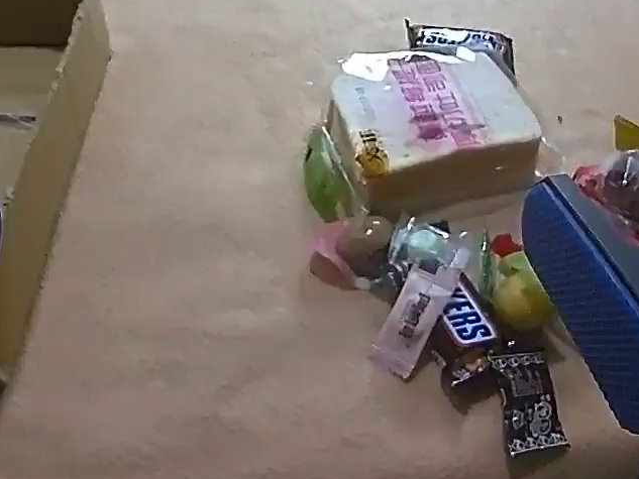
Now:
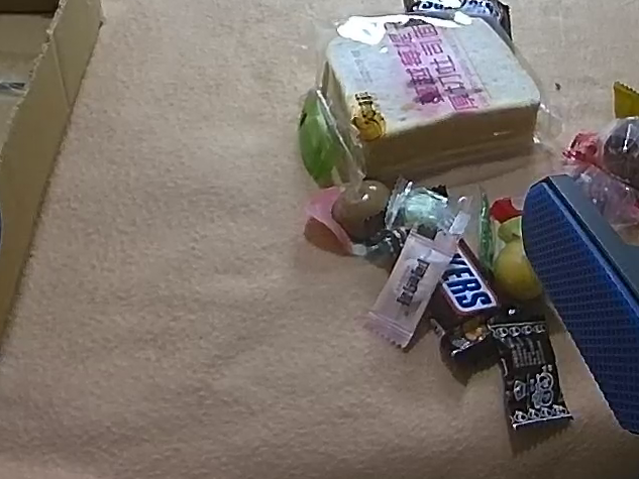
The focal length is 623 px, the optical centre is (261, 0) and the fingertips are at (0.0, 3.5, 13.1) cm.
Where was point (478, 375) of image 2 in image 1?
[478, 405]
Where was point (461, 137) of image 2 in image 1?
[463, 172]
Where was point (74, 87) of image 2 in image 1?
[83, 122]
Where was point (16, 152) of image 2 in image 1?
[27, 188]
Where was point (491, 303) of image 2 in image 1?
[490, 334]
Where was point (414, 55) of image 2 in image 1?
[417, 92]
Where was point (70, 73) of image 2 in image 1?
[79, 108]
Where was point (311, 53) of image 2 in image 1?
[316, 89]
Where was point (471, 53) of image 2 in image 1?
[474, 89]
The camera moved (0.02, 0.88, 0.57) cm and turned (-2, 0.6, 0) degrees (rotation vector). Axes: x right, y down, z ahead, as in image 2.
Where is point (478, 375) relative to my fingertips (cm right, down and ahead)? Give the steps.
Match in image 1: (478, 405)
Lens distortion: too large to triangulate
Depth by eye ≈ 20.3 cm
Right of the camera ≈ 8.6 cm
Down from the camera ≈ 14.9 cm
Offset = (right, down, depth) − fingertips = (8.6, 14.9, 20.3) − (0.0, 3.5, 13.1) = (8.6, 11.4, 7.2) cm
Is that point where the fingertips would close? no
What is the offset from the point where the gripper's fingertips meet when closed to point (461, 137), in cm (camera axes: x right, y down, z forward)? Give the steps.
Match in image 1: (463, 172)
Lens distortion: too large to triangulate
Depth by eye ≈ 28.6 cm
Right of the camera ≈ 9.7 cm
Down from the camera ≈ 6.6 cm
Offset = (right, down, depth) − fingertips = (9.7, 6.6, 28.6) − (0.0, 3.5, 13.1) = (9.7, 3.1, 15.5) cm
Is that point where the fingertips would close? no
